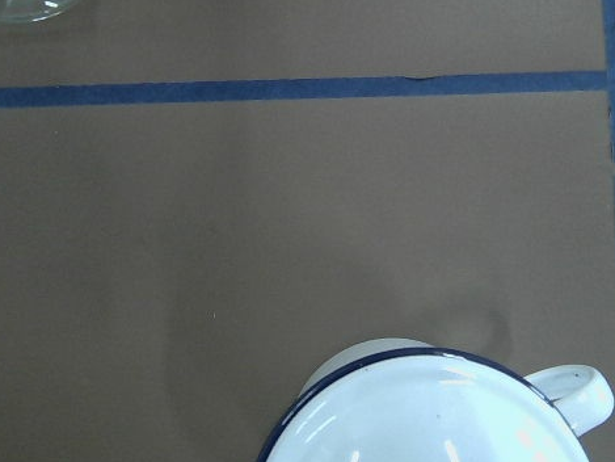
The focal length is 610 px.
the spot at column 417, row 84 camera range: 29.3 centimeters
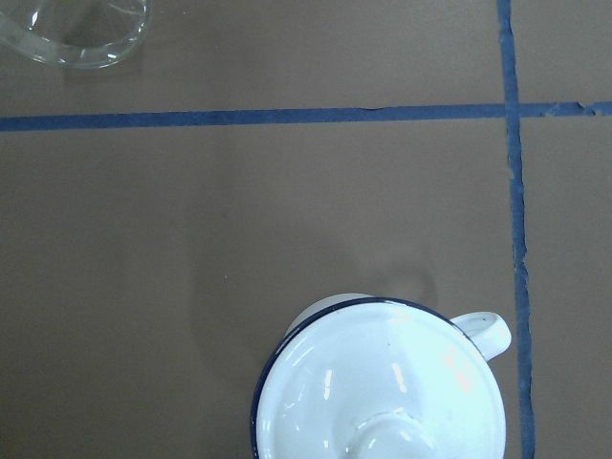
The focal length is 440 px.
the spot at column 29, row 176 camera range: 29.4 centimeters
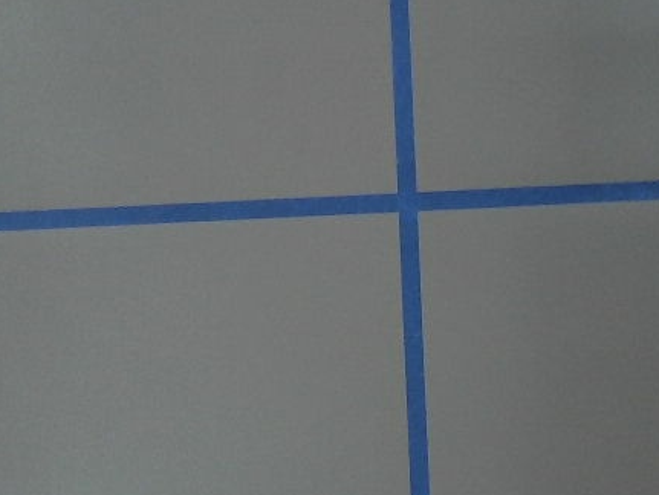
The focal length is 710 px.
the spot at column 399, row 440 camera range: 36.9 centimeters
